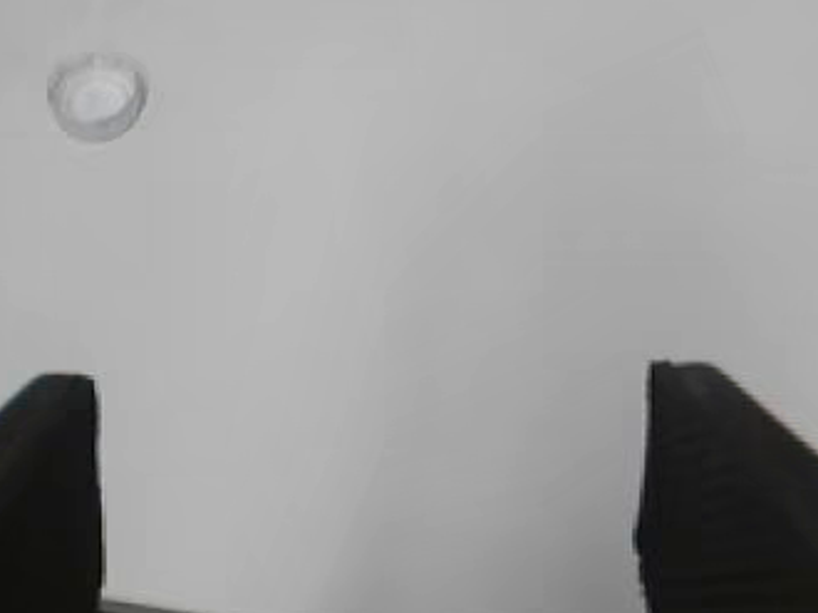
Q: If I add a logo on one half, which half keeps it off the cap near (97,98), left or right?
A: right
Q: Suppose the cap near (97,98) and a cup placed at the exact middle of the image trade positions. Which way does the cap near (97,98) travel, right or left?
A: right
